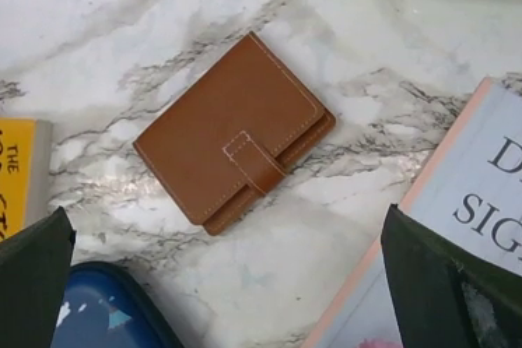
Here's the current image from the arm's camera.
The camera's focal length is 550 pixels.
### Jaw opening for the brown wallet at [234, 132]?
103mm

